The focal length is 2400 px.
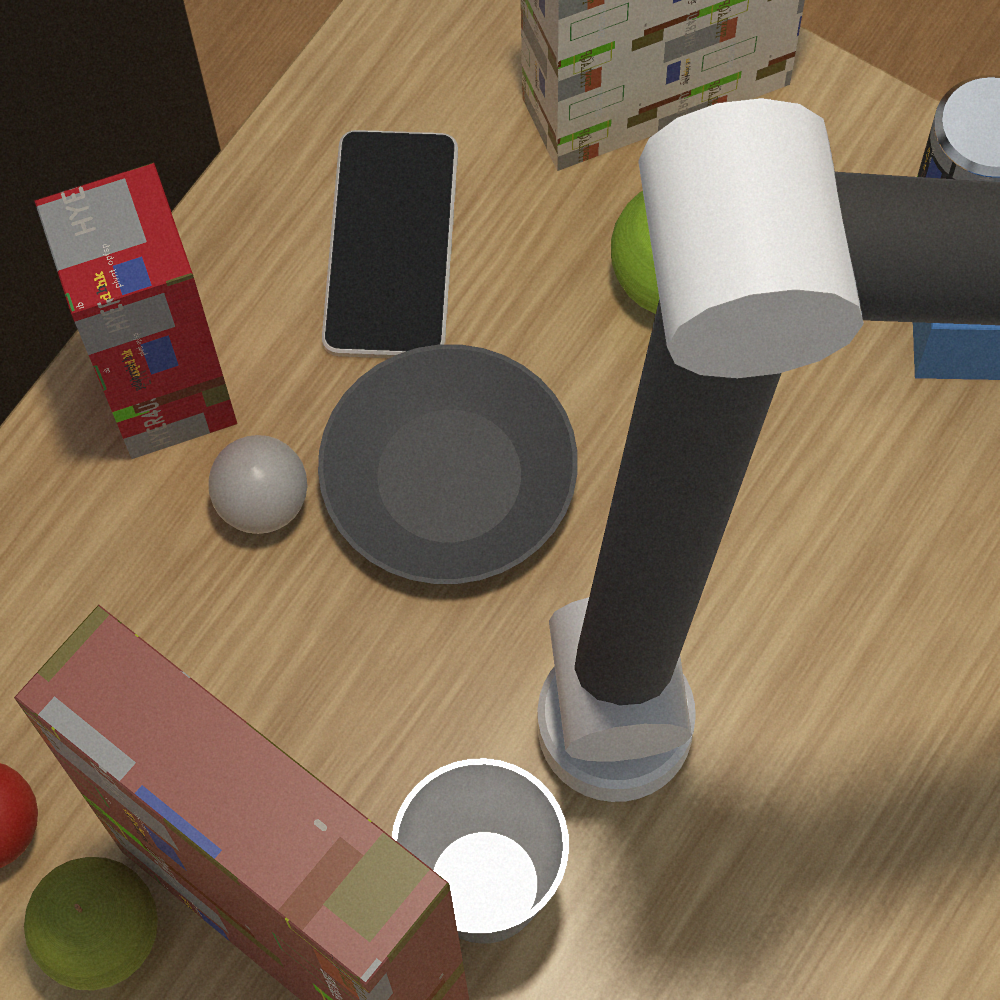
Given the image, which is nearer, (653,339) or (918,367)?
(653,339)

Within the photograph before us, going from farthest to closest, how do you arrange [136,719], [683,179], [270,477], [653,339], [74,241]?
[270,477] > [74,241] > [136,719] > [653,339] > [683,179]

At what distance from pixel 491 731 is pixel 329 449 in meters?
0.19

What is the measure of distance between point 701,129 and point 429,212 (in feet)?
2.22

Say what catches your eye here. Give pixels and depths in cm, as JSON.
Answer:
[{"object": "ball", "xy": [257, 484], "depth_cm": 135.6}, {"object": "box", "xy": [242, 826], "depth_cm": 103.8}]

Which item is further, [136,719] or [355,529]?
[355,529]

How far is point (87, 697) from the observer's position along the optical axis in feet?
3.48

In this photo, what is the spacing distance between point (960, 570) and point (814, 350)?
59.2 cm

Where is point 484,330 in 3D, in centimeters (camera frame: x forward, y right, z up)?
(145.0, -0.9, 10.2)

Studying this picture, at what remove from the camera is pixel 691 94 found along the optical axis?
1.47 meters

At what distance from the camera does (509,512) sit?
4.596 feet

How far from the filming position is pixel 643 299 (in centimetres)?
141.2

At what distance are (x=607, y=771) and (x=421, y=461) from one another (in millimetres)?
226

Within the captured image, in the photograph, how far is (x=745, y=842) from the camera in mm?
1330

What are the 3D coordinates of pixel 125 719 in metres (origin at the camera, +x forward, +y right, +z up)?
(1.057, -0.165, -0.097)

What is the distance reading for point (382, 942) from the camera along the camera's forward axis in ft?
3.34

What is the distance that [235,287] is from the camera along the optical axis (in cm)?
146.3

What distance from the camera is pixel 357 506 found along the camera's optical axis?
1.39 m
